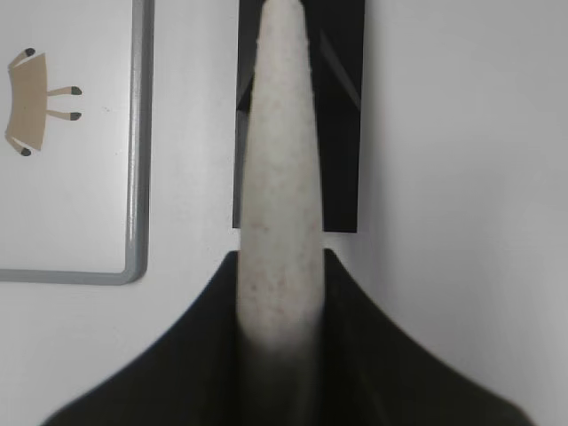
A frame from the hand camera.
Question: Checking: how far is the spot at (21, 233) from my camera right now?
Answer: 27.6 centimeters.

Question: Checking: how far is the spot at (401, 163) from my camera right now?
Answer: 27.1 centimeters.

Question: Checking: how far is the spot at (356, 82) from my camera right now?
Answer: 26.8 centimeters.

